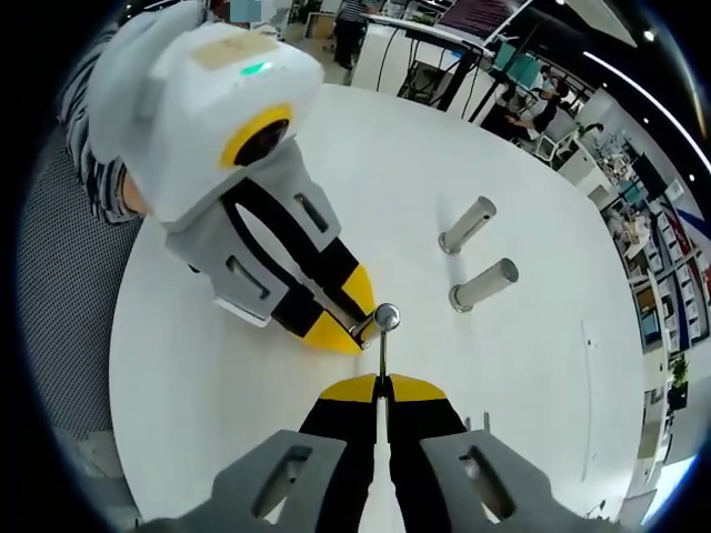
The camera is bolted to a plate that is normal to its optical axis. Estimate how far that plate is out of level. 29 degrees
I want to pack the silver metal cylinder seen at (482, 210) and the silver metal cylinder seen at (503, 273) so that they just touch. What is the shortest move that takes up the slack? 0.034 m
